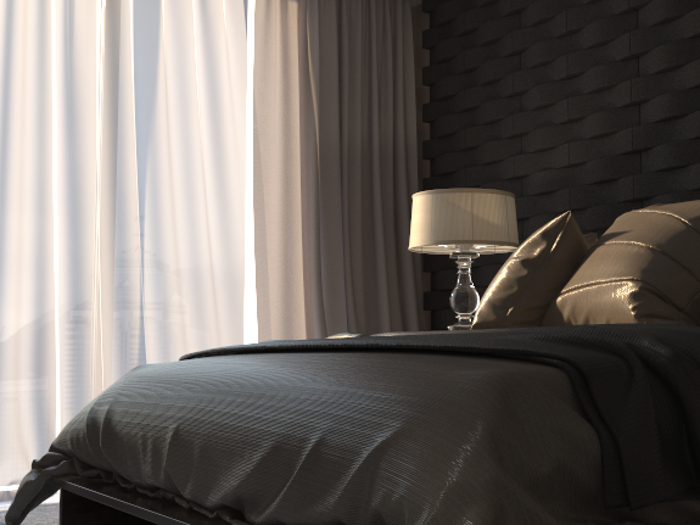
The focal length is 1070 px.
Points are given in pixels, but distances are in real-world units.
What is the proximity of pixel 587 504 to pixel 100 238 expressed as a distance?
135 inches

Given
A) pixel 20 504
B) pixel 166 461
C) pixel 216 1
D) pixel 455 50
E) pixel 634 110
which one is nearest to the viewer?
pixel 166 461

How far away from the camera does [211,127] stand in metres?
5.11

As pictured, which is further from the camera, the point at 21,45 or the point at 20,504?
the point at 21,45

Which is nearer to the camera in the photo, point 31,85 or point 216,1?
point 31,85

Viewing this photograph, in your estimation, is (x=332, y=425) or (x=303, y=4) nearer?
(x=332, y=425)

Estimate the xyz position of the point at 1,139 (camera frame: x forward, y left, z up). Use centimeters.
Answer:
(451, 137, 49)

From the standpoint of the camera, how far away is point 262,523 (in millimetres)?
1958

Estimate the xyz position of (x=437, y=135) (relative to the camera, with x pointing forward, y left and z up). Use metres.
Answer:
(5.55, -0.46, 0.66)

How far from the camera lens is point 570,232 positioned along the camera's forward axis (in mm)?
3046

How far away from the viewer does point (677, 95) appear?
4.04 meters

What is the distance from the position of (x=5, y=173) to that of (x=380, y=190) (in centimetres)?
183

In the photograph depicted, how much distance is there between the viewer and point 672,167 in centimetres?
405

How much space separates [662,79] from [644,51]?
16cm

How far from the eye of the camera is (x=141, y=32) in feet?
16.1

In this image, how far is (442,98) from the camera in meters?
5.53

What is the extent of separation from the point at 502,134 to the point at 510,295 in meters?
2.10

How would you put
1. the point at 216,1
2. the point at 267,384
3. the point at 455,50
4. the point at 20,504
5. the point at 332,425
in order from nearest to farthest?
the point at 332,425
the point at 267,384
the point at 20,504
the point at 216,1
the point at 455,50

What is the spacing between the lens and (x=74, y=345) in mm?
4631

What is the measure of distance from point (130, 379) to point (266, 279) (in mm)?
2247

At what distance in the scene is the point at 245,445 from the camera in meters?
2.07

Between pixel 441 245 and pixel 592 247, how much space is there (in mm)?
1340

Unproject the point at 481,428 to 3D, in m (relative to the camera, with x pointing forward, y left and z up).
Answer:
(1.58, -0.19, -0.25)
